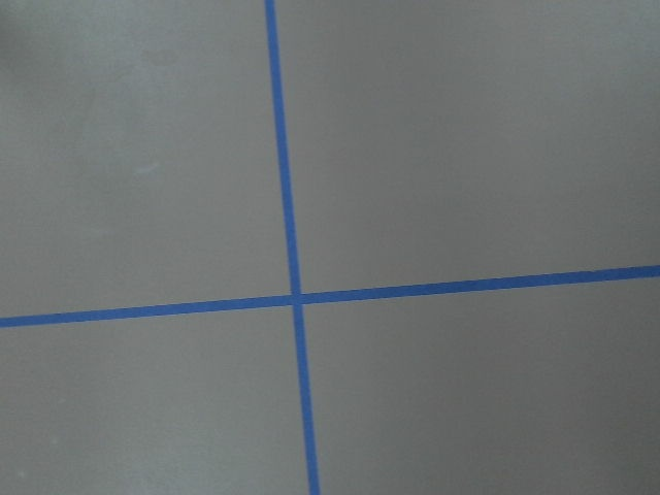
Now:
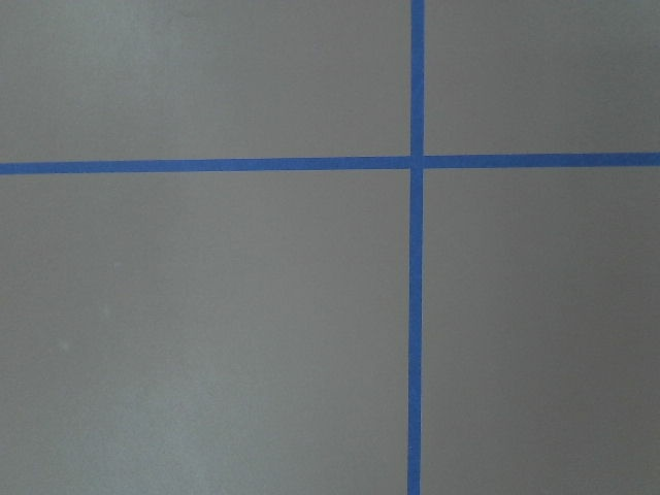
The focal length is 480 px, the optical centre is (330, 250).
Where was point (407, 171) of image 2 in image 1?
[290, 307]
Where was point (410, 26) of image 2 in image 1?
[281, 192]
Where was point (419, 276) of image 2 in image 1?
[307, 393]
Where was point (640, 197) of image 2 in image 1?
[474, 316]
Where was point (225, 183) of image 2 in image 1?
[145, 326]
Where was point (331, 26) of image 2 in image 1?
[220, 196]
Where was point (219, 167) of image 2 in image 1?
[139, 313]
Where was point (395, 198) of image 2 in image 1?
[282, 329]
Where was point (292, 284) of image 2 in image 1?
[205, 406]
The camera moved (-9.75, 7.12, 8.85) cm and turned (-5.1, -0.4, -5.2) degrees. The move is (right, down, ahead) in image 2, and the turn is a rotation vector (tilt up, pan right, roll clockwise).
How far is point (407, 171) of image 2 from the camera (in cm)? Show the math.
Same point in image 1: (290, 307)
Lens distortion: small
With the camera's turn undone = (290, 307) rotated by (5.1, 0.4, 5.2) degrees = (291, 260)
Disparity in x = 291 - 407 = -116 px
Pixels from centre = 291 - 330 = -39 px
Depth = (focal length × move right - pixels from centre × move ahead) / disparity = (480 × (-9.75) - (-39) × 8.85) / (-116) = (-4680 - (-345.15)) / (-116) = -4334.85 / (-116) = 37.4 cm
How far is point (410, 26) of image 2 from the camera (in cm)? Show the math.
Same point in image 1: (281, 192)
Lens distortion: small
With the camera's turn undone = (281, 192) rotated by (5.1, 0.4, 5.2) degrees = (291, 144)
Disparity in x = 291 - 410 = -119 px
Pixels from centre = 291 - 330 = -39 px
Depth = (focal length × move right - pixels from centre × move ahead) / disparity = (480 × (-9.75) - (-39) × 8.85) / (-119) = (-4680 - (-345.15)) / (-119) = -4334.85 / (-119) = 36.4 cm
